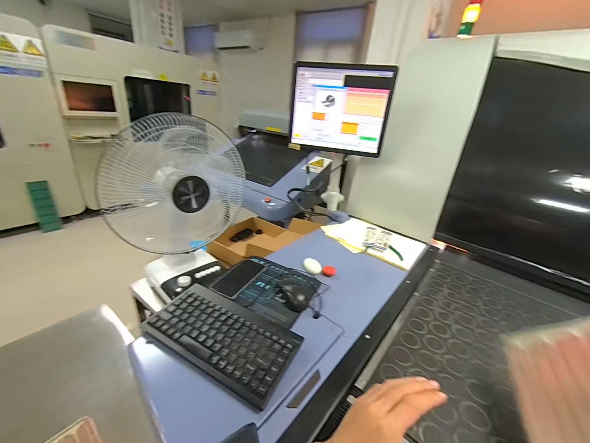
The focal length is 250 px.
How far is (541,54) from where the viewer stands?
1.01 meters

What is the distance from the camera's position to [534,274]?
3.462 ft

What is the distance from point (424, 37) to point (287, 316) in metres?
2.07

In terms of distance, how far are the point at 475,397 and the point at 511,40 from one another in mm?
1359

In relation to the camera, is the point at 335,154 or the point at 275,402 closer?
the point at 275,402

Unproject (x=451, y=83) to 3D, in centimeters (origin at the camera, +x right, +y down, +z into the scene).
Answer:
(62.7, -55.6, 101.2)

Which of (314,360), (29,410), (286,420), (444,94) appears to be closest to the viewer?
(286,420)

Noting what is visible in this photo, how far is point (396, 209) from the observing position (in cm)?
106.8

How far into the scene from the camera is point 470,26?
145.9cm

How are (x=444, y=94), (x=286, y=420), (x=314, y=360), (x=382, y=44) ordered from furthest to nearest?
(x=382, y=44), (x=444, y=94), (x=314, y=360), (x=286, y=420)

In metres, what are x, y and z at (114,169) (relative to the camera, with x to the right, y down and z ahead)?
(-0.503, -0.145, 0.701)

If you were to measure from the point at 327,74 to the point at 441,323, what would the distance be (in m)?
0.88

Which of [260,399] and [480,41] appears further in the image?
[480,41]

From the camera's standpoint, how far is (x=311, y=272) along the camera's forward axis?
2.578 ft

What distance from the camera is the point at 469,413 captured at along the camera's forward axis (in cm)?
43.7

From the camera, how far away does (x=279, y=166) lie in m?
2.02

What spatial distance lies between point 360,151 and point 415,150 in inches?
8.57

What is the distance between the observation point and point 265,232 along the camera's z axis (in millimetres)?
1568

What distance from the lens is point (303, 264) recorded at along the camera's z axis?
805 mm

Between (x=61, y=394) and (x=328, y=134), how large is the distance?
1.20 m

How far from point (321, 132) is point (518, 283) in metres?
1.07

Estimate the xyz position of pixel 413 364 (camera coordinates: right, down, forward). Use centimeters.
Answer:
(23.6, 28.5, 50.1)
